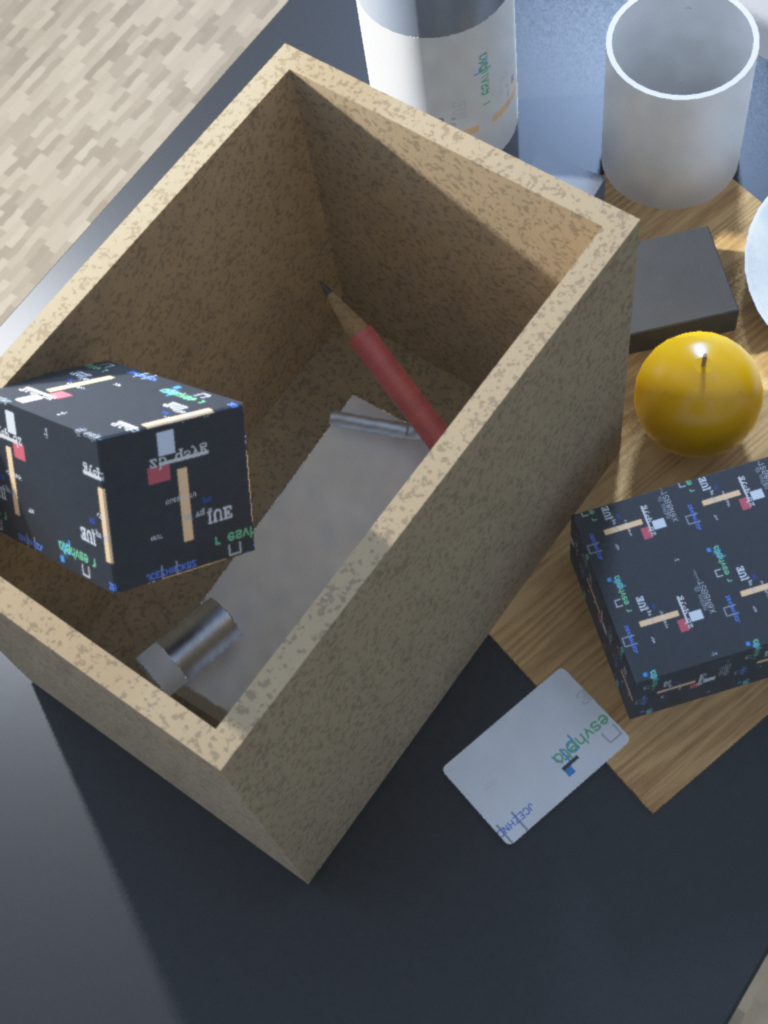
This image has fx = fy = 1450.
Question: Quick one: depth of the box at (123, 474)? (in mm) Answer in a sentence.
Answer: It's roughly 566 mm from the lens.

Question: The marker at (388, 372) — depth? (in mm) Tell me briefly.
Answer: Roughly 772 mm.

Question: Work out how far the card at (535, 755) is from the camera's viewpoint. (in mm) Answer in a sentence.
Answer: The camera is 766 mm from the card at (535, 755).

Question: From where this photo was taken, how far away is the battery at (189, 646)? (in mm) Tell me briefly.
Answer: 735 mm from the camera.

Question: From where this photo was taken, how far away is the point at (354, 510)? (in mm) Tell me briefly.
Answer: Close to 787 mm.

